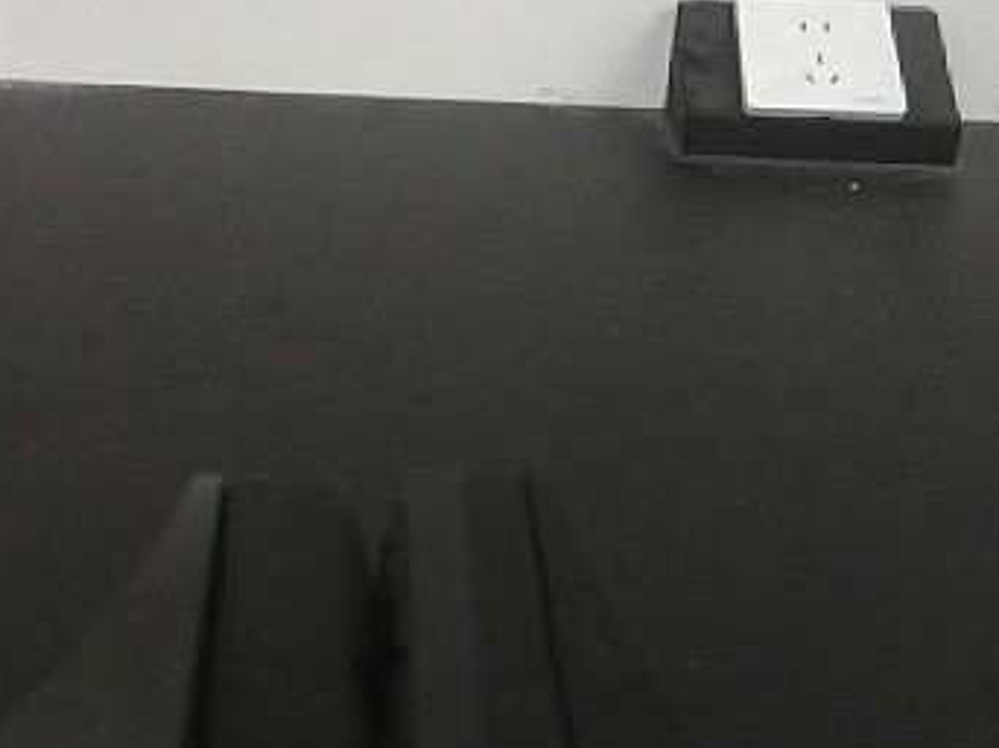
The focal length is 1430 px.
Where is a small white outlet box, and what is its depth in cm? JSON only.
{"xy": [813, 54], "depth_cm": 79.3}
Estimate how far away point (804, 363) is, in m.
0.553
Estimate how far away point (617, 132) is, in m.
0.812
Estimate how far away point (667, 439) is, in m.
0.497
